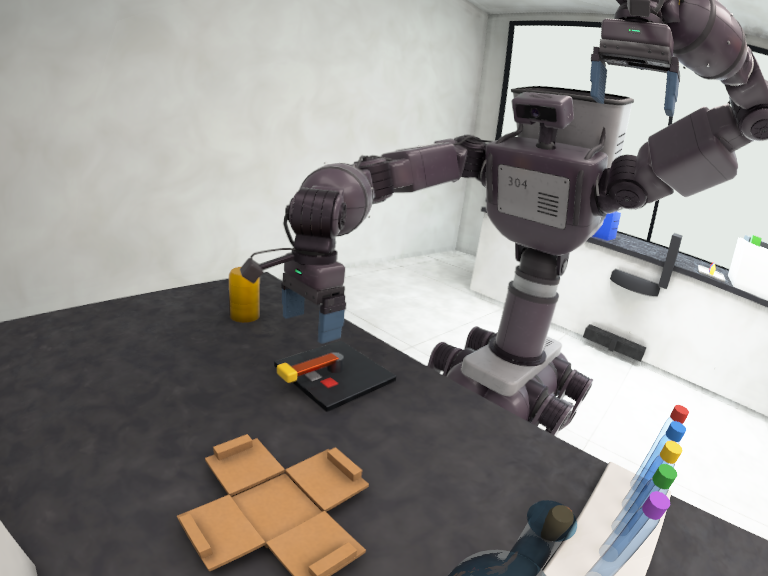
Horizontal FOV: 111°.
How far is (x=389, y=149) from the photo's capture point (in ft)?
11.934

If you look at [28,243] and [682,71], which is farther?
[682,71]

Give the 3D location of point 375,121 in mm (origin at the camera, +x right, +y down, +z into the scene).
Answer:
(-78, -1523, 3396)

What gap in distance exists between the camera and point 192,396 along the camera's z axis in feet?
1.878

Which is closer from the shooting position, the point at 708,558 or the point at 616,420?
the point at 708,558

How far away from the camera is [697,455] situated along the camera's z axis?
151.3 centimetres

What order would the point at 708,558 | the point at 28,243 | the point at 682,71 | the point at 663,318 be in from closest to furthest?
1. the point at 708,558
2. the point at 28,243
3. the point at 663,318
4. the point at 682,71

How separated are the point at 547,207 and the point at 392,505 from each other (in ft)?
2.548

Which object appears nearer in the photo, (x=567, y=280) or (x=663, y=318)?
(x=663, y=318)

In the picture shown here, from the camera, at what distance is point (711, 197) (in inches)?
106.63

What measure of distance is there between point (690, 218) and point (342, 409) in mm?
3834

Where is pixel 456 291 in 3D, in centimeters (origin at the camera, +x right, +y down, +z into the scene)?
(65.1, 3.1, 350.8)

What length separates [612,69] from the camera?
10.204ft

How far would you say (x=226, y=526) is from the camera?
1.143ft

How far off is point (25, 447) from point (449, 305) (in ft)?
9.815

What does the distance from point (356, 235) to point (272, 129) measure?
1.339m

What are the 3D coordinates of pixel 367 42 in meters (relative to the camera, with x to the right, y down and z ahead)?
(-0.145, -2.152, 3.002)

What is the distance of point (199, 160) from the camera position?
2415mm

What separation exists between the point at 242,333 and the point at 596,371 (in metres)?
2.363

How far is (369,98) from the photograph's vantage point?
3.252 m

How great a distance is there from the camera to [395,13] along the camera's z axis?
3.071m

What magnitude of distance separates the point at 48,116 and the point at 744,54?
2866mm

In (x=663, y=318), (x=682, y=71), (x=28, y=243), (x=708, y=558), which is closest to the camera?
(x=708, y=558)
